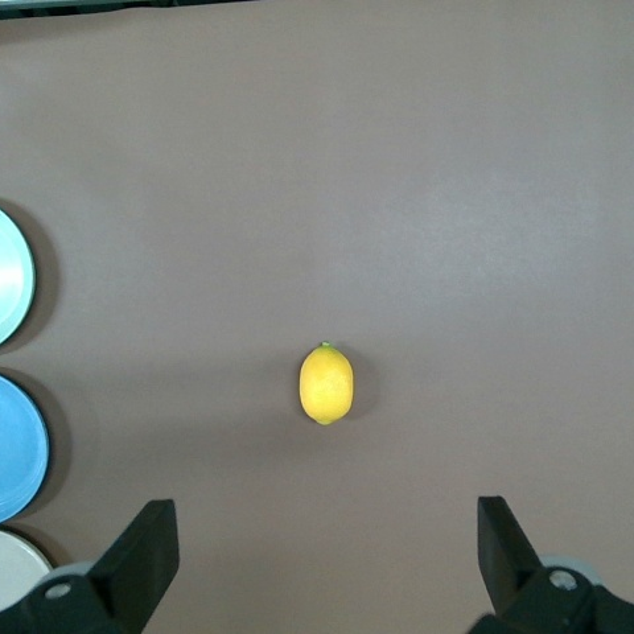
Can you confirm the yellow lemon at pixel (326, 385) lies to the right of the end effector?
No
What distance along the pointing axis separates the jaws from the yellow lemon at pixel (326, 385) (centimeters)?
38.8cm from the fingertips.
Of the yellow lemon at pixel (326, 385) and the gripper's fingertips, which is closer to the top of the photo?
The yellow lemon at pixel (326, 385) is nearer the top of the photo than the gripper's fingertips.
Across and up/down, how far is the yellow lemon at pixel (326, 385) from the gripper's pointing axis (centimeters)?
It's 2.4cm left and 5.7cm down.
